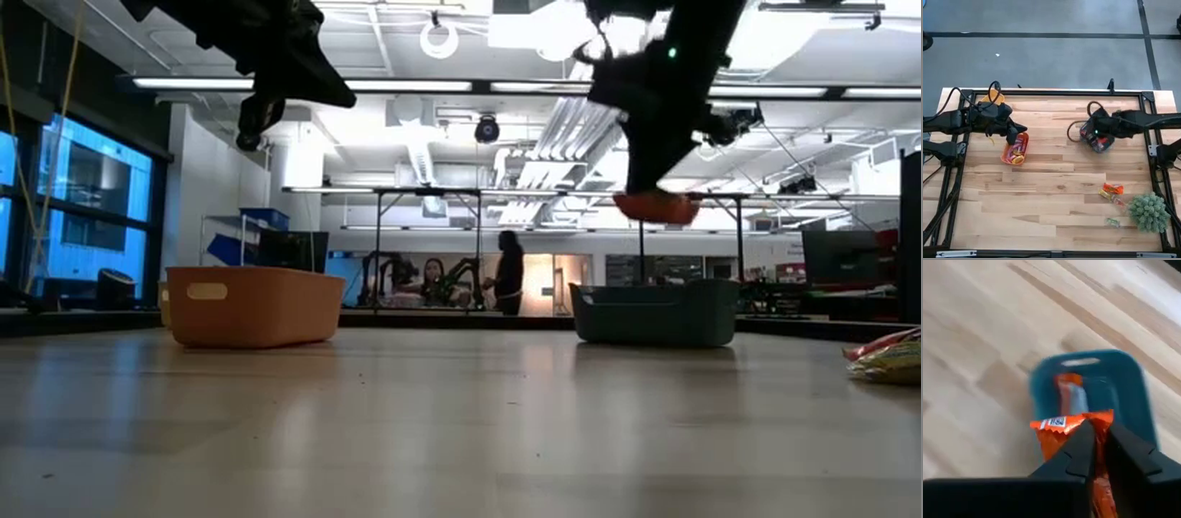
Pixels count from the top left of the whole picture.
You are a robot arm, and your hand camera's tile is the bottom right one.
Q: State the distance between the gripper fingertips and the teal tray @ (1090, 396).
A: 0.144 m.
